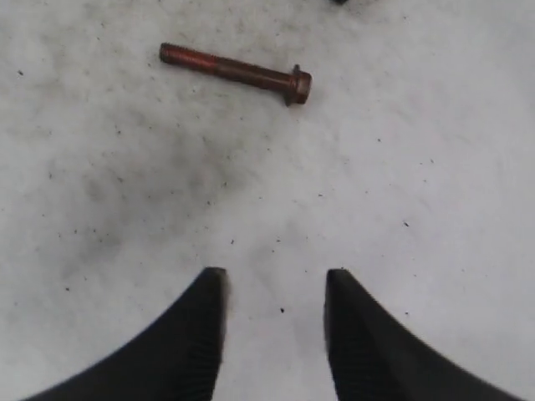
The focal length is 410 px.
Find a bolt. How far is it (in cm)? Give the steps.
Location: (236, 71)
Opposite edges: (167, 63), (310, 87)
Size in the image = sqrt((310 - 167)^2 + (87 - 63)^2) = 145 px
Physical size: about 7.1 cm
Depth = focal length * physical size / size in the image = 410 * 7.1 / 145 = 20.1 cm
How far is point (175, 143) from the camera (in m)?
0.20
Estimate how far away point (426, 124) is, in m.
0.23
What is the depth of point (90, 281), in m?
0.18
